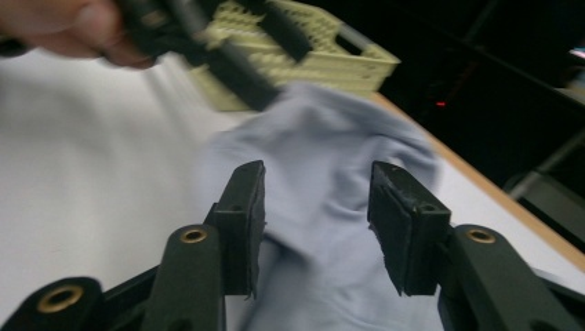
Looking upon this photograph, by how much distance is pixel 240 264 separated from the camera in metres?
0.07

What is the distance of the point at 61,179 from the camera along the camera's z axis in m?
0.20

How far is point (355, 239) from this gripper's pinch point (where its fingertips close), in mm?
143

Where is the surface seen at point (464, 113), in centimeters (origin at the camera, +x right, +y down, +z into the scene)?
(103.6, -31.6, 178.1)

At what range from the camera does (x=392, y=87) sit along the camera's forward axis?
1677 mm

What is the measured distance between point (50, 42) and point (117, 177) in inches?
3.73

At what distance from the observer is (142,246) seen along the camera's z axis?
18.8cm

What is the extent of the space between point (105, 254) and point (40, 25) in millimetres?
135

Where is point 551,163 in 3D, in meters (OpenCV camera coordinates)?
(1.176, -0.014, 1.343)

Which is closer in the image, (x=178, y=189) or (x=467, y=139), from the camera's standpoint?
(x=178, y=189)

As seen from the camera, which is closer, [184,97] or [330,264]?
[330,264]

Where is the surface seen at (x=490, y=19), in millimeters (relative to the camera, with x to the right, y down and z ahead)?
(1086, -800, 1618)

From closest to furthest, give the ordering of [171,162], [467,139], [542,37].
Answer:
1. [171,162]
2. [542,37]
3. [467,139]

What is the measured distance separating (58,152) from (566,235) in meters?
1.92

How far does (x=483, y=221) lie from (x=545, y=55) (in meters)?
1.63

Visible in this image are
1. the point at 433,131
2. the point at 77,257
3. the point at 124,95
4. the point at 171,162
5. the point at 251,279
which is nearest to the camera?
the point at 251,279

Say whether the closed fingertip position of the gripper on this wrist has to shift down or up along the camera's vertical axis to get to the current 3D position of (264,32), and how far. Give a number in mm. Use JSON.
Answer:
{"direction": "up", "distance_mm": 101}

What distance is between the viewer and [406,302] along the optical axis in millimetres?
217

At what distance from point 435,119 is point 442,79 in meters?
0.32

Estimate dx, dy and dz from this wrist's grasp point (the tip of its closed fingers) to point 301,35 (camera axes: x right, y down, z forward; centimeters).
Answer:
(-0.2, -9.7, 9.0)

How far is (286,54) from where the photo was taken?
21.3 centimetres

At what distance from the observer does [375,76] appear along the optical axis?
0.45 metres

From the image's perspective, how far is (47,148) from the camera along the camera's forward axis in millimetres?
219

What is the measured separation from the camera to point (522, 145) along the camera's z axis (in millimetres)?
1498

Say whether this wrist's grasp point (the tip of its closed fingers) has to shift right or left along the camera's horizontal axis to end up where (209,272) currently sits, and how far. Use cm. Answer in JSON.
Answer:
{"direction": "left", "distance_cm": 2.4}

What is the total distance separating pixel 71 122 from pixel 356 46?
42.8 cm

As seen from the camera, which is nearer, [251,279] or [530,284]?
[530,284]
